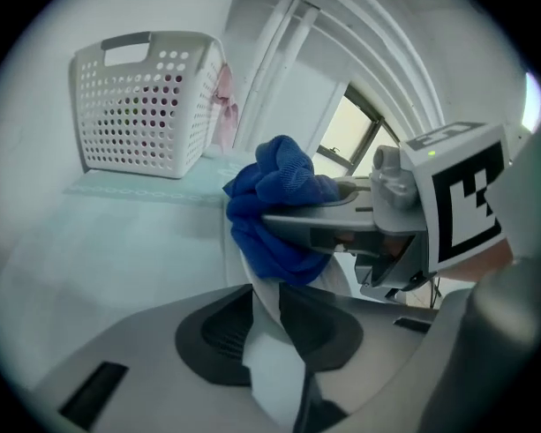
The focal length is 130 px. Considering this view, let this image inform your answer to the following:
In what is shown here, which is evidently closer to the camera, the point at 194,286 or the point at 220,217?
the point at 194,286

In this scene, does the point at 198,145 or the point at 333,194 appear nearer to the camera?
the point at 333,194

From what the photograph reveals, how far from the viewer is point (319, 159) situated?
1.666 metres

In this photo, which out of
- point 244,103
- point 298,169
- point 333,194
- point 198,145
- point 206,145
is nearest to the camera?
point 298,169

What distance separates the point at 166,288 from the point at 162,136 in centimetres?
19.9

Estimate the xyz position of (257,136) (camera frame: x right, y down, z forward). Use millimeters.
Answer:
(-97, -608, 919)

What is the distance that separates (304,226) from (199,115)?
9.33 inches

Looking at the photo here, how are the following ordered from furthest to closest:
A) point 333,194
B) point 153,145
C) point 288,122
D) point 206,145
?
1. point 288,122
2. point 206,145
3. point 153,145
4. point 333,194

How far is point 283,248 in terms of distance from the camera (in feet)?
0.391

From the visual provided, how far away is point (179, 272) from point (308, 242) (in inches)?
4.73

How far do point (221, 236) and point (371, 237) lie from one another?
0.151 m

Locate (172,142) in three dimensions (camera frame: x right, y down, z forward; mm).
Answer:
(-143, -110, 155)

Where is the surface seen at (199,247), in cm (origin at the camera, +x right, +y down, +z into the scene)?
(-7.8, 3.4, 13.3)

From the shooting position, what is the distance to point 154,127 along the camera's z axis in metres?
0.131

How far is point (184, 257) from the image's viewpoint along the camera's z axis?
0.384 ft

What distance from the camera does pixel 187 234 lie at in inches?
5.45

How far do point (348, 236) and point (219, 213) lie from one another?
162 millimetres

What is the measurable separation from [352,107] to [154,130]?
2.062 meters

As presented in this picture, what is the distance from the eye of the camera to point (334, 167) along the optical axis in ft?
5.905

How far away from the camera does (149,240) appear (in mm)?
112

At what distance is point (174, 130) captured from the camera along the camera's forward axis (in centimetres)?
14.4

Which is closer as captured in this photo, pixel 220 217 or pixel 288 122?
pixel 220 217

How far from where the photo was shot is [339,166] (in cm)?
180.0
